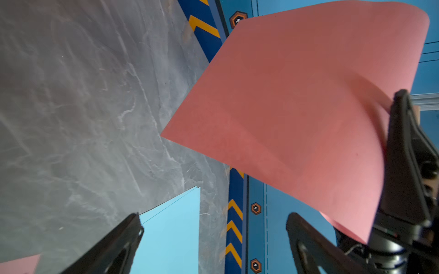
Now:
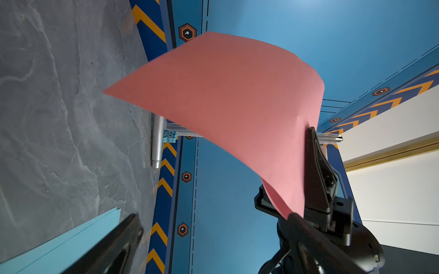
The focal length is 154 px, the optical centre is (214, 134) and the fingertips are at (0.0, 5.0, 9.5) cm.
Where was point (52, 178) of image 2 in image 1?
[154, 167]
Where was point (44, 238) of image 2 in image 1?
[156, 203]
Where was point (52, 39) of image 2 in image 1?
[141, 77]
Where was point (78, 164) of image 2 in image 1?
[167, 157]
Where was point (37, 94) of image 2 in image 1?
[139, 117]
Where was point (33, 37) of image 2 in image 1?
[131, 81]
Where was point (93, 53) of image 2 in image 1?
[165, 75]
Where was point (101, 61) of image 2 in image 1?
[171, 78]
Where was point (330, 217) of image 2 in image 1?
[419, 227]
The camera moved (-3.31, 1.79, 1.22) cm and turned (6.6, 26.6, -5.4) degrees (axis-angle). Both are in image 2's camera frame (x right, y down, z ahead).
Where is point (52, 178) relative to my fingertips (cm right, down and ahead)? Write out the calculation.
In image 1: (154, 167)
Lens distortion: small, but non-square pixels can throw off triangulation
Estimated depth ≈ 15.7 cm
Right of the camera ≈ -16.7 cm
Down from the camera ≈ 4.2 cm
Offset = (right, down, depth) - fingertips = (-16.7, 4.2, 15.7) - (0.0, 5.0, 9.5) = (-16.7, -0.8, 6.2) cm
If I closed now, would that point be between the fingertips? no
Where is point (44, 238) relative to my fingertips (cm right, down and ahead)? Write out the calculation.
In image 1: (156, 203)
Lens distortion: small, but non-square pixels can throw off triangulation
Estimated depth ≈ 15.2 cm
Right of the camera ≈ -16.9 cm
Down from the camera ≈ 9.7 cm
Offset = (right, down, depth) - fingertips = (-16.9, 9.7, 15.2) - (0.0, 5.0, 9.5) = (-16.9, 4.7, 5.7) cm
If I closed now, would that point be between the fingertips? no
